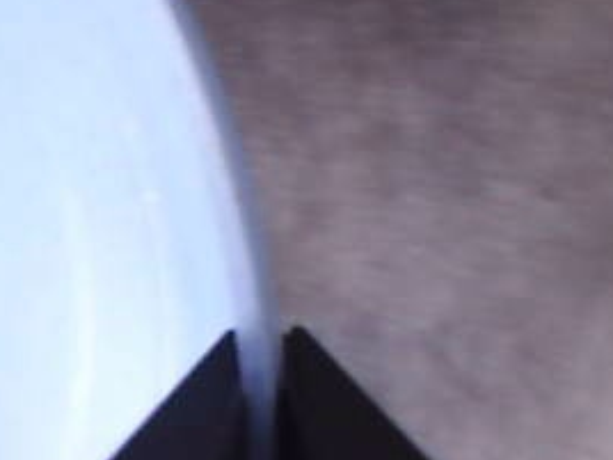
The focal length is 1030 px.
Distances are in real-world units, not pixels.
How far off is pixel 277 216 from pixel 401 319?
32 mm

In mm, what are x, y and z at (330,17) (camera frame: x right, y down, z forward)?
(5, -41, 199)

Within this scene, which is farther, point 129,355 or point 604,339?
point 604,339

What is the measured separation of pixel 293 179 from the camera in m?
0.21

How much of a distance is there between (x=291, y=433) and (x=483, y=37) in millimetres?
104

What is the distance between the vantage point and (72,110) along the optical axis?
0.14m

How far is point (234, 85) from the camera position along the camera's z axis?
0.21m

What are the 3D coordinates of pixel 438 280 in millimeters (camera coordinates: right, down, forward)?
(24, 9, 197)

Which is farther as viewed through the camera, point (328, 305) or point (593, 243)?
point (328, 305)

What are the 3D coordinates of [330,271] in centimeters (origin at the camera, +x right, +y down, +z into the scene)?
(0.5, 0.8, 20.7)

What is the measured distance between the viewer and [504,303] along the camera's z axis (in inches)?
7.52

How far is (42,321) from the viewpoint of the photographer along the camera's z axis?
5.96 inches

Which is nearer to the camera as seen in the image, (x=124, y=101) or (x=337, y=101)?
(x=124, y=101)

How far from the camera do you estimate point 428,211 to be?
195mm

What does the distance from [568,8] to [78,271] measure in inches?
3.70

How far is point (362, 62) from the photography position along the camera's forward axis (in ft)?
0.65

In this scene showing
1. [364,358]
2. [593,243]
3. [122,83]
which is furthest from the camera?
[364,358]

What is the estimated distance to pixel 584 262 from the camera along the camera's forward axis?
0.600 ft

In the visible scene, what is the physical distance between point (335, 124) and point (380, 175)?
14 mm

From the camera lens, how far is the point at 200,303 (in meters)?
0.14

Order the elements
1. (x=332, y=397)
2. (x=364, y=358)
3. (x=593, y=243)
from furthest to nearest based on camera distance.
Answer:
(x=364, y=358), (x=593, y=243), (x=332, y=397)
